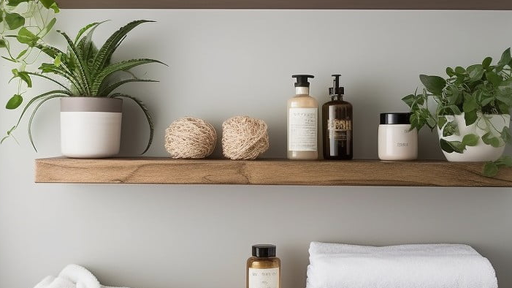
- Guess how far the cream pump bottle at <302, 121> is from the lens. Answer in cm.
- 203.0 centimeters.
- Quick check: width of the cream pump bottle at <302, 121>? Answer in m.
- Maybe 0.061 meters.
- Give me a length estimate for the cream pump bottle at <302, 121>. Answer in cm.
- About 16.8 centimeters, I think.
